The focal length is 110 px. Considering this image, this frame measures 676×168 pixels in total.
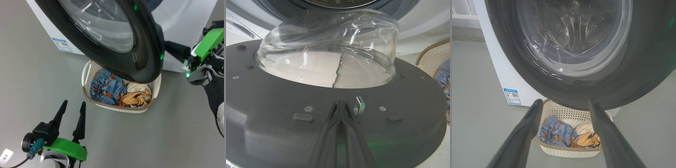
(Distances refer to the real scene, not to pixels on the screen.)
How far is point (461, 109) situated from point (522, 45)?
504mm

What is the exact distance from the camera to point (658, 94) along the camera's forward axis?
2.596ft

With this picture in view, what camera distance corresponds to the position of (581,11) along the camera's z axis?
1.154 feet

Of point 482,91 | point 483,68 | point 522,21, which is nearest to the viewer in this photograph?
point 522,21

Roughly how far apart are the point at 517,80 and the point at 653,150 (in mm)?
677

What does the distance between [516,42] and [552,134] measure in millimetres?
357

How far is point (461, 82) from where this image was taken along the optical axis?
727 millimetres

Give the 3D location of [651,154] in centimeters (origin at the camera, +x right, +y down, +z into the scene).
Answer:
(38.0, 30.9, 48.0)

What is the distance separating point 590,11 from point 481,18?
33.2cm

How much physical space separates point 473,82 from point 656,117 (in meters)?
1.117

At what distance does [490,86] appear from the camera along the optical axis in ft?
2.369

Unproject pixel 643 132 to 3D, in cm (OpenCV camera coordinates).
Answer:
(39.5, 24.5, 55.8)

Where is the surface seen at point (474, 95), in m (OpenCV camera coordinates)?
(-0.499, 0.066, 0.658)

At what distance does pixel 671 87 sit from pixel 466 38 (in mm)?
1920

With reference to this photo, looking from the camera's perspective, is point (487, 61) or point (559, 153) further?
point (487, 61)

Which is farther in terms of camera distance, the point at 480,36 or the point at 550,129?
the point at 480,36

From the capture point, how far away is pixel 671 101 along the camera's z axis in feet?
2.440

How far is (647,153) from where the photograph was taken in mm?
484

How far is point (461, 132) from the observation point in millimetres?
498

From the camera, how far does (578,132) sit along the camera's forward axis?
480 millimetres

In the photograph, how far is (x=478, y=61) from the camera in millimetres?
926

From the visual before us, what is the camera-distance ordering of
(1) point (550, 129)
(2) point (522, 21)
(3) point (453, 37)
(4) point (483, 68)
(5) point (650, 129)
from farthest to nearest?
1. (3) point (453, 37)
2. (4) point (483, 68)
3. (5) point (650, 129)
4. (1) point (550, 129)
5. (2) point (522, 21)

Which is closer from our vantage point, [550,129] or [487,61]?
[550,129]
